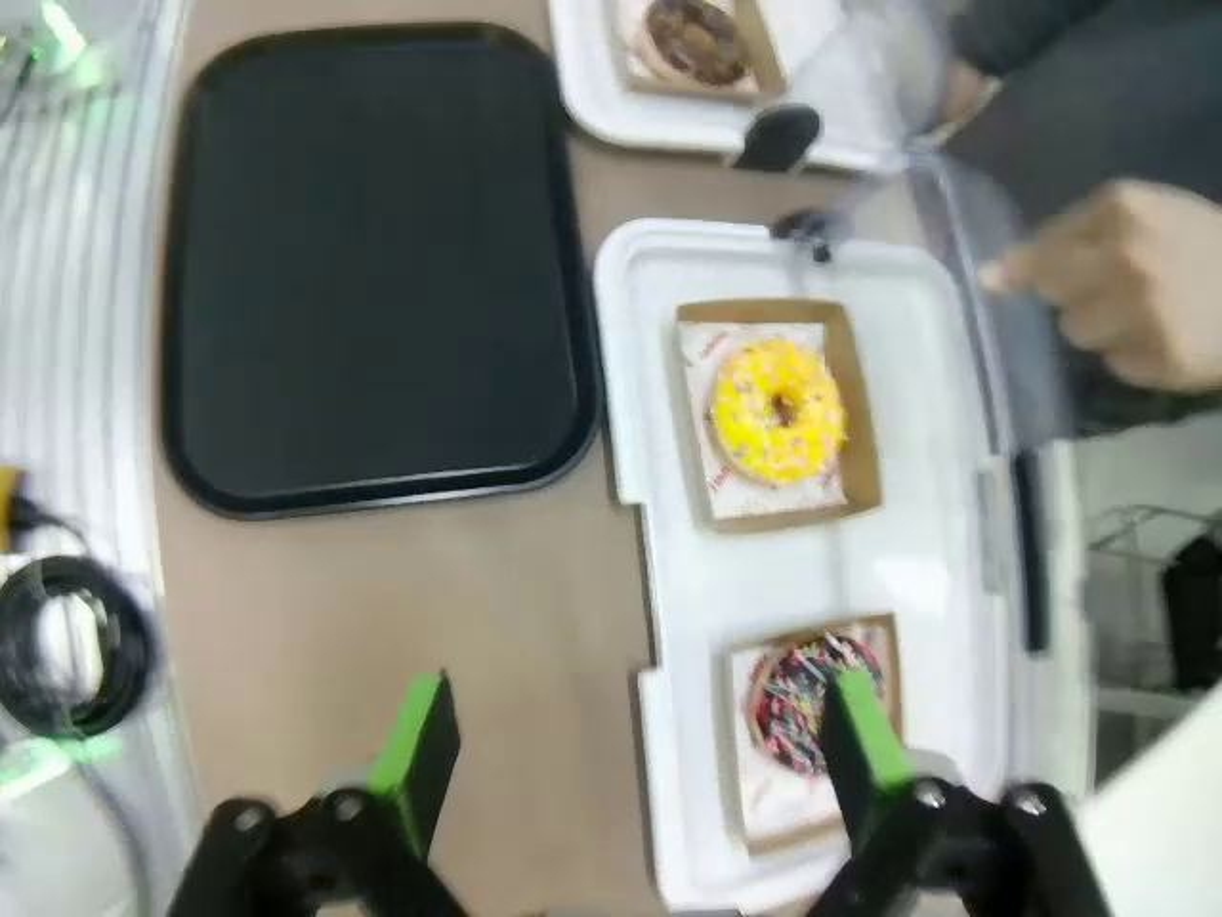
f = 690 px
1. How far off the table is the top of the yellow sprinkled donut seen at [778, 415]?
44 mm
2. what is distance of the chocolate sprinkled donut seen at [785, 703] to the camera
393 mm
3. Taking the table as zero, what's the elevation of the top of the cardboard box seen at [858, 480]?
31 mm
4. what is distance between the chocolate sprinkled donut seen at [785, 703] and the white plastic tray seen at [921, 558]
172 mm
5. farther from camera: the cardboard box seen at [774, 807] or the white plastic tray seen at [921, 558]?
The white plastic tray
